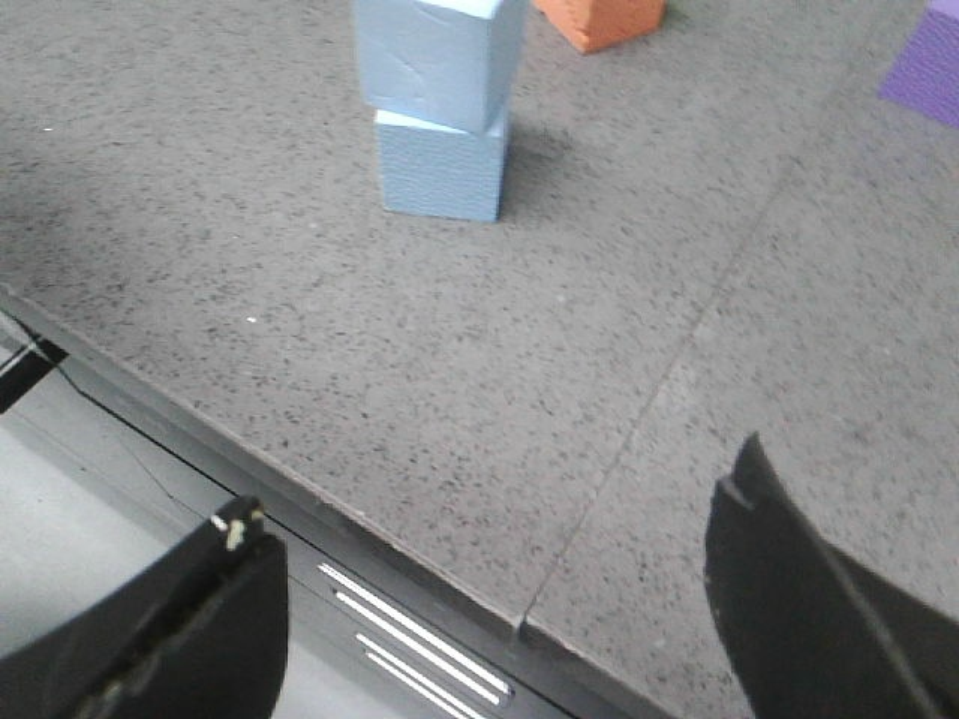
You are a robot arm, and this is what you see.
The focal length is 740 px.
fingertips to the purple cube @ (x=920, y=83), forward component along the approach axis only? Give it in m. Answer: 0.361 m.
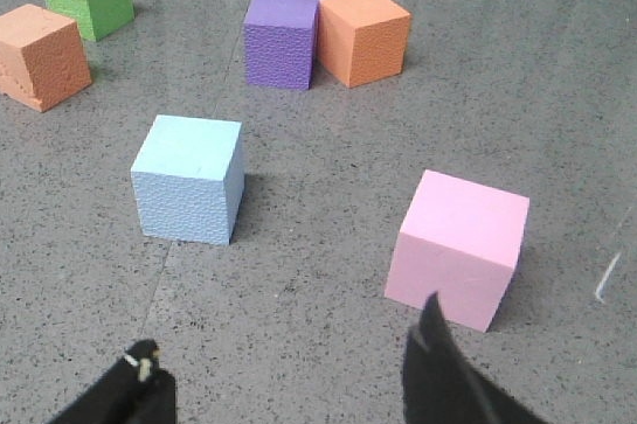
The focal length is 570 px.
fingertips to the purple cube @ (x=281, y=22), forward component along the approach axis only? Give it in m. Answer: 0.426 m.
